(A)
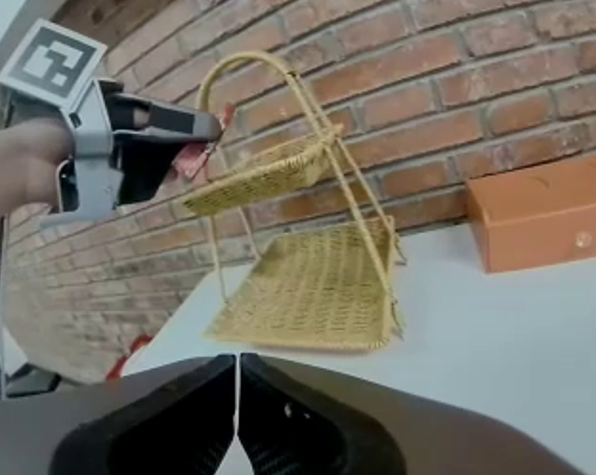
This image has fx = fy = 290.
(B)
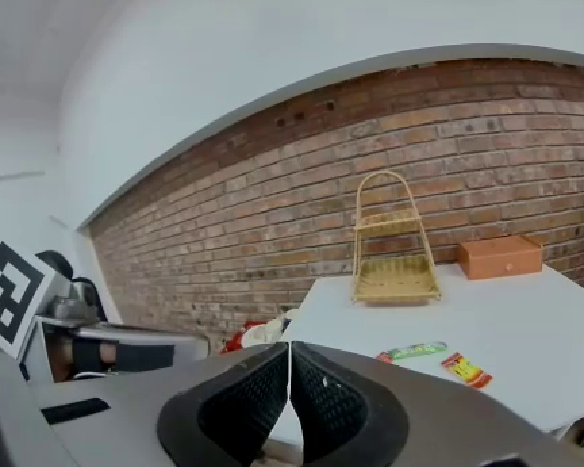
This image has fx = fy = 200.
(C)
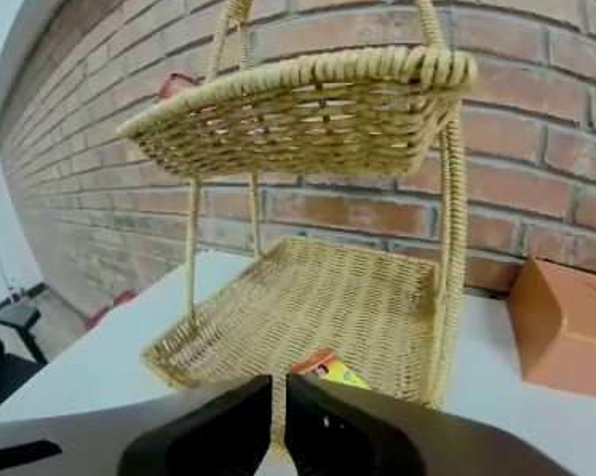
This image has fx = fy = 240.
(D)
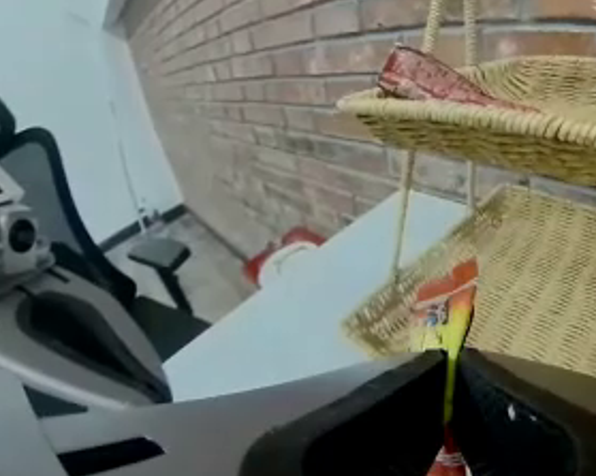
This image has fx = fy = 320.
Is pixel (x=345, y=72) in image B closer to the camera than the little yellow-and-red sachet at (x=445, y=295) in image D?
no
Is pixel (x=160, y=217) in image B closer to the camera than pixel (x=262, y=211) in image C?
no
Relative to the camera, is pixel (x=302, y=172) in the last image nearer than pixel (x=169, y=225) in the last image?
yes
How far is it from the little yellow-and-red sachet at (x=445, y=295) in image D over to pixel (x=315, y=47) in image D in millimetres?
533 mm
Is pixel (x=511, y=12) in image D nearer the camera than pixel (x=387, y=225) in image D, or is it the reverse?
pixel (x=511, y=12) in image D
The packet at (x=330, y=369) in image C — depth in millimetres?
183 mm
